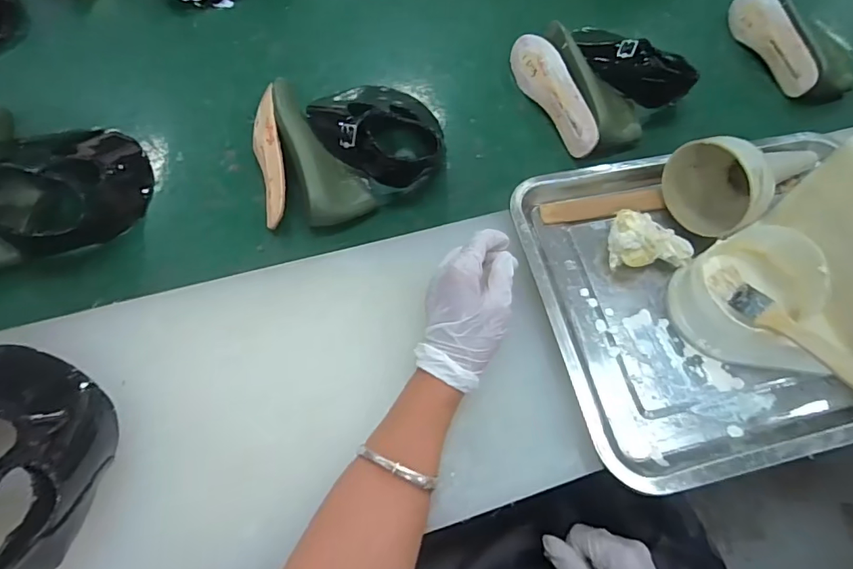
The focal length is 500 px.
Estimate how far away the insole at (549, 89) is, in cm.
64.3
